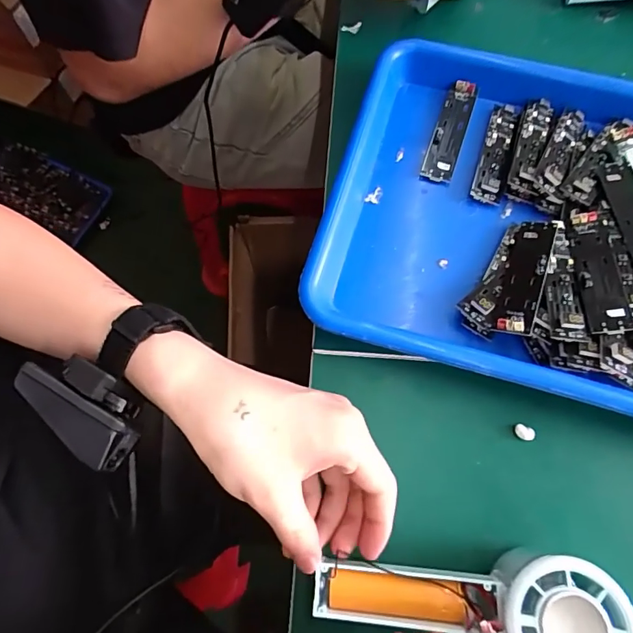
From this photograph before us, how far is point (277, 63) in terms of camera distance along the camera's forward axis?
1.861ft

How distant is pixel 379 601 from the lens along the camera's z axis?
25.0cm

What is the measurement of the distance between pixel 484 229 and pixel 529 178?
0.047m

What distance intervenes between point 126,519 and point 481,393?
0.869 feet

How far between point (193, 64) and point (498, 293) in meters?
0.336

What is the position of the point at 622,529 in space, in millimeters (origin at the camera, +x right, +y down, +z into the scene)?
(187, 130, 283)

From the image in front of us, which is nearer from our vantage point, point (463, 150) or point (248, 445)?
point (248, 445)

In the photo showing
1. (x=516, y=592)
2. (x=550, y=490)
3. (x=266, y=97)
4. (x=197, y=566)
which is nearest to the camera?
(x=516, y=592)

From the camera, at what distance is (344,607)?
0.251m

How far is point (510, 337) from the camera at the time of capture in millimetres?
309

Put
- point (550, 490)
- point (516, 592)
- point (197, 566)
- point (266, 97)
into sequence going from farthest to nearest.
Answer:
point (266, 97), point (197, 566), point (550, 490), point (516, 592)

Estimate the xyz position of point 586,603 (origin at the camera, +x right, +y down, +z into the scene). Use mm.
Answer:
(127, 135, 218)

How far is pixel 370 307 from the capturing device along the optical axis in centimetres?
33.0

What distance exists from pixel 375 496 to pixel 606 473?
0.158 metres

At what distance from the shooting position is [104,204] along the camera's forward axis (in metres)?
1.231

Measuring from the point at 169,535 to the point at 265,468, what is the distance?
0.537 ft

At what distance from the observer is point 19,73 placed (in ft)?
3.682

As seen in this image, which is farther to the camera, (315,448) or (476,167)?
(476,167)

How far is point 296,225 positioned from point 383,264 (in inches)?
15.94

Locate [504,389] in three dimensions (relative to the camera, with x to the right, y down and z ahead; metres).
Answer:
(0.125, 0.049, 0.308)

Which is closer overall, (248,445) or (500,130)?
(248,445)

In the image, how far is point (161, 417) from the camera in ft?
1.157

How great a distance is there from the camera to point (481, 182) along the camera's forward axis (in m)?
0.344
